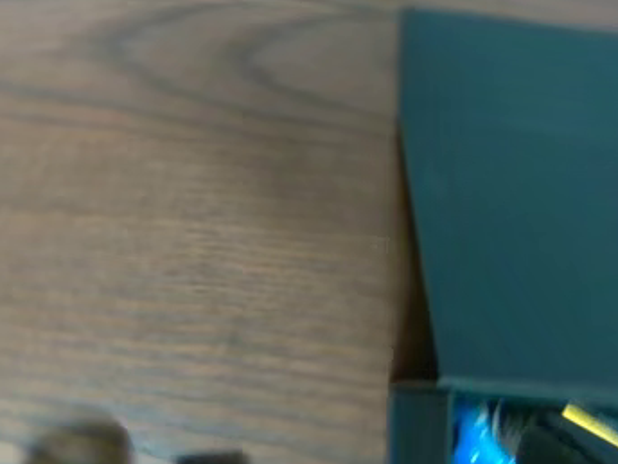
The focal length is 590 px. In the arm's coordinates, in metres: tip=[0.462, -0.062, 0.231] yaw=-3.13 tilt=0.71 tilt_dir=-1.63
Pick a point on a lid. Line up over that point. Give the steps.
Lid: at (615, 295)
Spot straight below the gripper: (218, 400)
Gap right in the image: about 0.196 m
Gap up in the image: about 0.052 m
Image right, in the arm's axes = (cos(yaw), sin(yaw)) = (cos(-3.13), sin(-3.13)) = (-1.000, -0.012)
Image up, in the arm's axes = (-sin(yaw), cos(yaw)) = (0.012, -1.000)
Move = gap right * image right + gap up * image up = 0.196 * (-1.000, -0.012) + 0.052 * (0.012, -1.000) = (-0.195, -0.054) m
New position = tip + move = (0.462, -0.062) + (-0.195, -0.054) = (0.267, -0.116) m
Distance to move = sqrt((-0.195)^2 + (-0.054)^2) = 0.202 m
Lined up before the move (within 0.02 m)? 0.202 >= 0.02, so no
